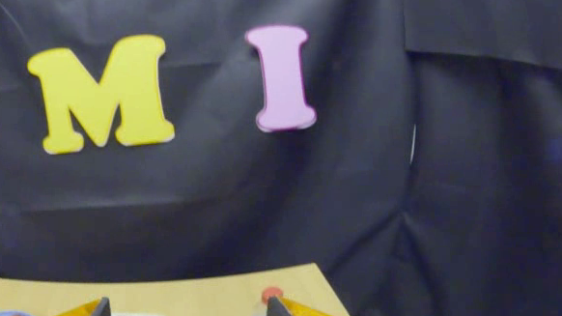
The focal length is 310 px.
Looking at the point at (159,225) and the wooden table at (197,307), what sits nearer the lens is the wooden table at (197,307).
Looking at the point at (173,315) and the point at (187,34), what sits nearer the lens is the point at (173,315).
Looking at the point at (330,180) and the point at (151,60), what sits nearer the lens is the point at (151,60).
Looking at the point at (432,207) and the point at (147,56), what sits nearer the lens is the point at (147,56).
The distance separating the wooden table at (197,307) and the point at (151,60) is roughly 0.678 m.
